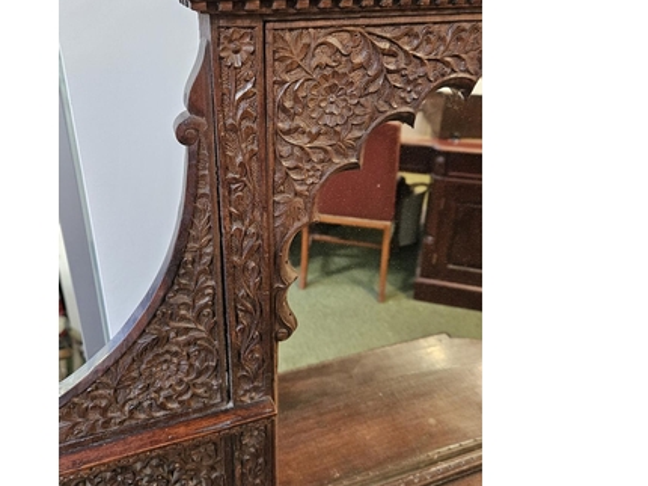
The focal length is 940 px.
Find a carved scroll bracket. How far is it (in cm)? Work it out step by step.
Location: (350, 107)
Endpoints: (278, 337), (413, 23)
Size in pixels = √((413 - 278)² + (337 - 23)²) = 342 px
Real size ≈ 38.3 cm
Distance from the camera = focal length · real size / size in pixels = 940 · 38.3 / 342 = 105.3 cm
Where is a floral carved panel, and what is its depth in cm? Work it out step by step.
Location: (244, 209)
Endpoints: (235, 27), (250, 402)
Size in pixels = √((250 - 235)² + (402 - 27)²) = 375 px
Real size ≈ 41.4 cm
Distance from the camera = focal length · real size / size in pixels = 940 · 41.4 / 375 = 103.8 cm
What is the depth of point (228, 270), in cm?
106.3
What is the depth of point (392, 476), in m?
1.27
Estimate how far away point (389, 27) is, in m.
1.05
